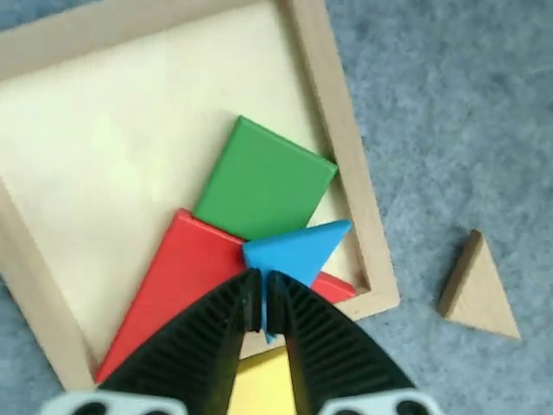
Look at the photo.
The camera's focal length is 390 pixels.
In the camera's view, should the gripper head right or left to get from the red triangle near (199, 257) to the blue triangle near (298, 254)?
Right.
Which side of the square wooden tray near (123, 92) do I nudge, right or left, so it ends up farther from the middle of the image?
Right.
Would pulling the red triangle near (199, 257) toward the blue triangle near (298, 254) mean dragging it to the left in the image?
No.
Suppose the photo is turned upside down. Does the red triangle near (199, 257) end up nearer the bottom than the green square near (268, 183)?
No.
